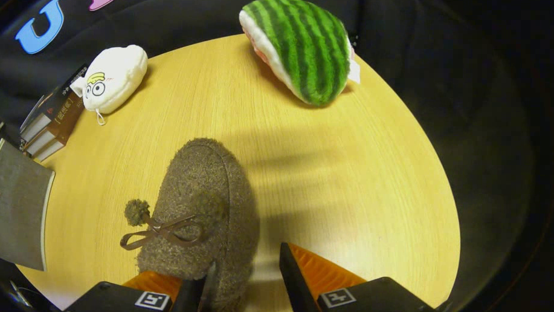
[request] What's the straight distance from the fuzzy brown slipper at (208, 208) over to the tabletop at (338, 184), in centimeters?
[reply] 12.8 centimeters or so.
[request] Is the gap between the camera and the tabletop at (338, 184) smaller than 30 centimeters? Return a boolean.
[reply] True
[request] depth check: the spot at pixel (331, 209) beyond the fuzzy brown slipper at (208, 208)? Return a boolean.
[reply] True
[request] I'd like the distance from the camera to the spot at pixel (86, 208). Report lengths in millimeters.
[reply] 188 millimeters or so.
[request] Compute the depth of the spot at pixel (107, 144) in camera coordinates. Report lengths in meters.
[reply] It's roughly 0.254 meters from the lens.
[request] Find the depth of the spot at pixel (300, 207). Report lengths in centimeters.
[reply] 18.1 centimeters or so.
